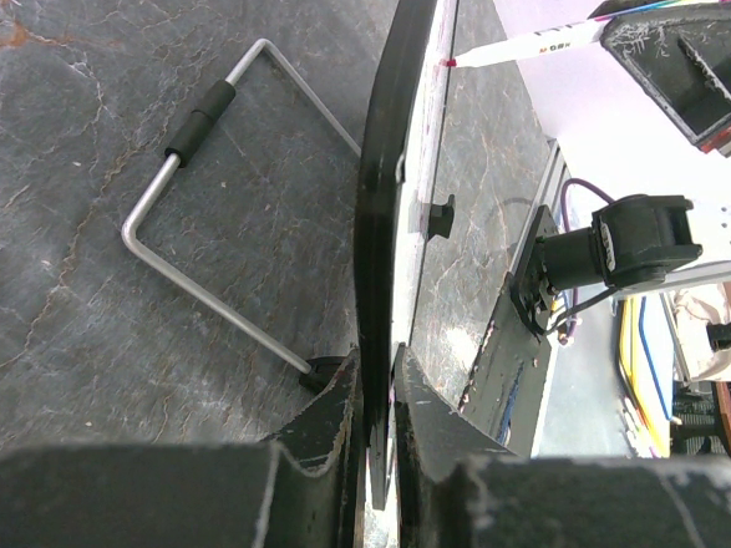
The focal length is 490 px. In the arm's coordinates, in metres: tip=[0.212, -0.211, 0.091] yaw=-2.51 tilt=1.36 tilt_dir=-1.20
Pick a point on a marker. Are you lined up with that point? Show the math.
Marker: pixel (533, 45)
Spot straight below the gripper: (217, 392)
Error right in the image ≈ 0.063 m
Error up in the image ≈ 0.154 m
Image right, in the arm's axes = (cos(yaw), sin(yaw)) = (cos(-2.51), sin(-2.51)) = (-0.807, -0.590)
Image up, in the arm's axes = (-sin(yaw), cos(yaw)) = (0.590, -0.807)
Move = error right × image right + error up × image up = 0.063 × (-0.807, -0.590) + 0.154 × (0.590, -0.807) = (0.040, -0.161) m
Goal = tip + move = (0.212, -0.211) + (0.040, -0.161) = (0.252, -0.372) m
Length of the move = √(0.040² + (-0.161)²) = 0.166 m
Lined up (within 0.02 m)? 0.166 ≥ 0.02, so no
